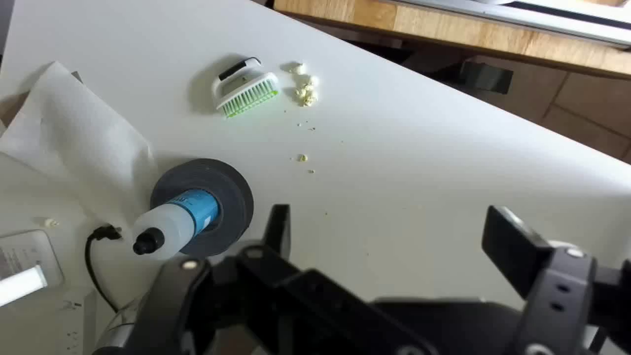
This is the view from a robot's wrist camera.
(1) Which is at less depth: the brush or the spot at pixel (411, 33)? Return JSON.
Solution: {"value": "brush"}
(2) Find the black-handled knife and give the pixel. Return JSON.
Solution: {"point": null}
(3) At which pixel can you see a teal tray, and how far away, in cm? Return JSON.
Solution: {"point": null, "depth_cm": null}
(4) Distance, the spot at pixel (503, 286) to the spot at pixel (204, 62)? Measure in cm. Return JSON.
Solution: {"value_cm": 61.3}
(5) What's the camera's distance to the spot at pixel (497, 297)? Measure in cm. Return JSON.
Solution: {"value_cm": 60.8}
